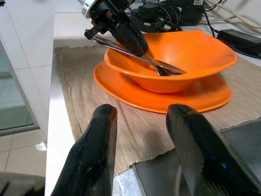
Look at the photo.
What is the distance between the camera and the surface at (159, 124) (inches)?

8.2 inches

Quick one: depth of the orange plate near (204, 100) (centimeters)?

25.3 centimeters

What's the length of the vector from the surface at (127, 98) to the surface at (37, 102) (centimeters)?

83.6 centimeters

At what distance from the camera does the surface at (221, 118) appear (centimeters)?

22.7 centimeters

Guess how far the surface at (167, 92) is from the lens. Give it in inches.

9.7 inches

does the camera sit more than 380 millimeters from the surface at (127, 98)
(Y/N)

N

